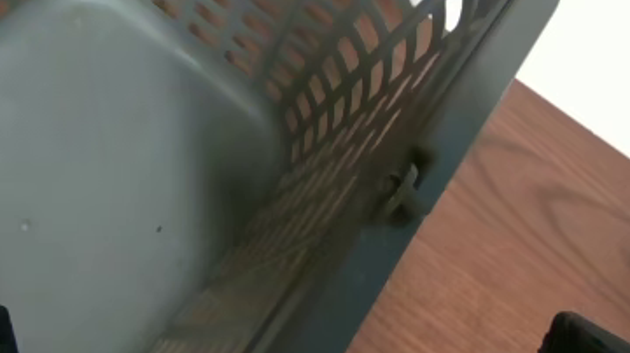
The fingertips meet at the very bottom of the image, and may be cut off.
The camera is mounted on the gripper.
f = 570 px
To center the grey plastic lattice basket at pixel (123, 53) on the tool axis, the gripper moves 13 cm to the left and 6 cm down.
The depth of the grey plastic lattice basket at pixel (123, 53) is 46 cm.
